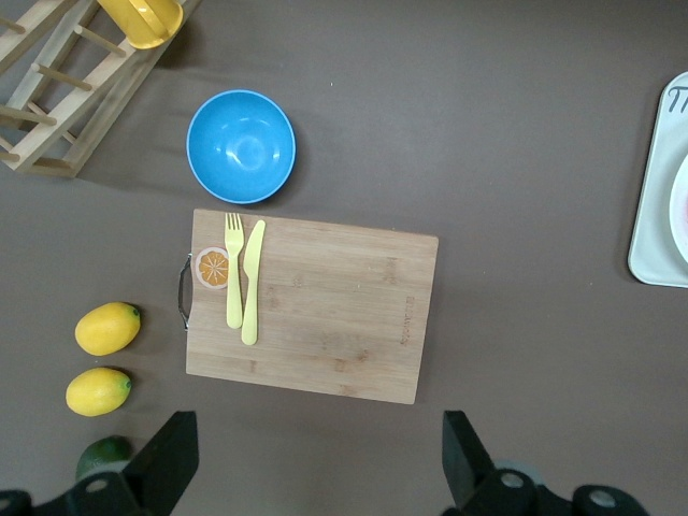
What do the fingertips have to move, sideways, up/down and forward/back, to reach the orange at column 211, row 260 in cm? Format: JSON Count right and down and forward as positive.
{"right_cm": -17.6, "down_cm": -2.9, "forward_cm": 40.7}
